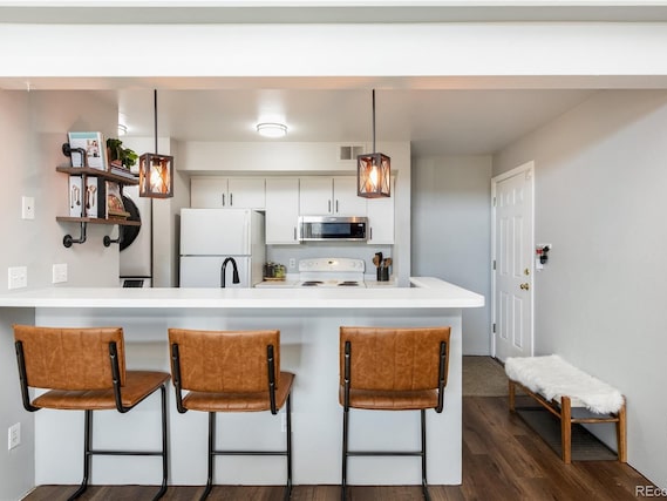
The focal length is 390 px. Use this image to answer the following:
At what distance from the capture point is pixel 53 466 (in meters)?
2.12

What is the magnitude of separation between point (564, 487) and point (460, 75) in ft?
7.25

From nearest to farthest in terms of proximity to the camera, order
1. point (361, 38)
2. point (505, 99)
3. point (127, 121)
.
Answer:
1. point (361, 38)
2. point (505, 99)
3. point (127, 121)

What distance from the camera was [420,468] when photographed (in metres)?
2.09

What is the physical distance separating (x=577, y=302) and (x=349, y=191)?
2.38 meters

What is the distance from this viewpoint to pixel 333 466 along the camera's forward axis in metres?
2.11

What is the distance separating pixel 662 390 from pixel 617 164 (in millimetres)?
1328

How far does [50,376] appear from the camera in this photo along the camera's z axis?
5.39 feet

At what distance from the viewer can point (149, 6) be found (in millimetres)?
1624

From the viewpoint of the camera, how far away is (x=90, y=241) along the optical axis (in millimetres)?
2540

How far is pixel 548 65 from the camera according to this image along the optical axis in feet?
5.69

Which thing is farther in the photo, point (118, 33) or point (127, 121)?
point (127, 121)

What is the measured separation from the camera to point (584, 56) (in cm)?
173

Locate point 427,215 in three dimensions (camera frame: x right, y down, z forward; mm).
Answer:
(1107, -414, 4566)

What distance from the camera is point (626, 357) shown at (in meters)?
2.32

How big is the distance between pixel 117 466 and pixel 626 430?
2948 millimetres

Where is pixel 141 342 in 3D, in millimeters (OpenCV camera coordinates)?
(-1040, 495, 2110)

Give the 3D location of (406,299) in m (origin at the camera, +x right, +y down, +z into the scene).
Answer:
(0.34, 0.23, 1.83)

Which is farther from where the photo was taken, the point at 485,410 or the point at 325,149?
the point at 325,149

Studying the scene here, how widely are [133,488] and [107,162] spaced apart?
187 cm

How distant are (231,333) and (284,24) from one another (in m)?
1.39

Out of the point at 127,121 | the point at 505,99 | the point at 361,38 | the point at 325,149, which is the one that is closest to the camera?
the point at 361,38
